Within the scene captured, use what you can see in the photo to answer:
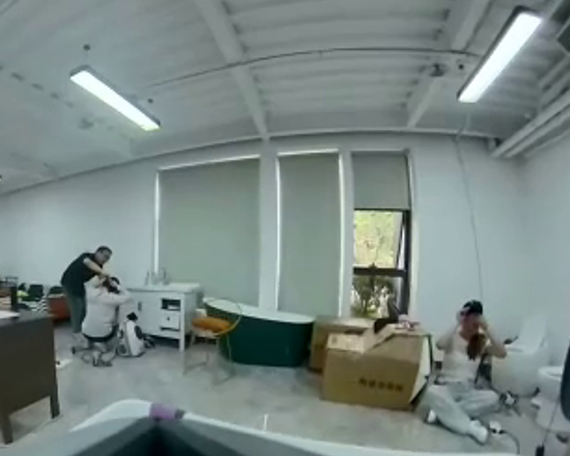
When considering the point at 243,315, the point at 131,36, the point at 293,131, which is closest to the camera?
the point at 131,36

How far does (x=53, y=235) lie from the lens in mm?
3953

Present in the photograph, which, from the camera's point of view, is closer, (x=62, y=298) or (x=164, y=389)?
(x=164, y=389)

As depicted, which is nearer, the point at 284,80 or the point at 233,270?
the point at 284,80

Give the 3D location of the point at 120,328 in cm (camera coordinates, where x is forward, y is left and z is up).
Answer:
(280.1, 190.6, -118.5)

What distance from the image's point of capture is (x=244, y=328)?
9.831 feet

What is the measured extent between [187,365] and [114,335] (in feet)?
3.268

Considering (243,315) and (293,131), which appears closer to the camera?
(243,315)

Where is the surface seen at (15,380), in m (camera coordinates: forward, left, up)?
(0.978, 1.526, -0.883)

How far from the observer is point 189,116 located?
133.79 inches

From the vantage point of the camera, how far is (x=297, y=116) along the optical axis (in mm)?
3736

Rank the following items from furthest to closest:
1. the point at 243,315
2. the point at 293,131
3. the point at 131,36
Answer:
the point at 293,131
the point at 243,315
the point at 131,36

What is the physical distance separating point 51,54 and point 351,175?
361.0cm

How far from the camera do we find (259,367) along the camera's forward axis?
292.4 cm

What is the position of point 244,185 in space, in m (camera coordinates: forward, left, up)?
(4.025, 0.536, 0.606)

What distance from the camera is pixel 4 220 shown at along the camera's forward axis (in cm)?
405.5

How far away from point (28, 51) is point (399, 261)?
15.499 ft

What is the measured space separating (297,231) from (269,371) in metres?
1.847

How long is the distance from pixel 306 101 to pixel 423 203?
1.925m

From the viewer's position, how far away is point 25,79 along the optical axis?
187.1 centimetres

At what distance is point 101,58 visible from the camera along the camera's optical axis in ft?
6.716

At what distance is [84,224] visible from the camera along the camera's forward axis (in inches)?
155.83

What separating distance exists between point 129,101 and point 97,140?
1.152 meters
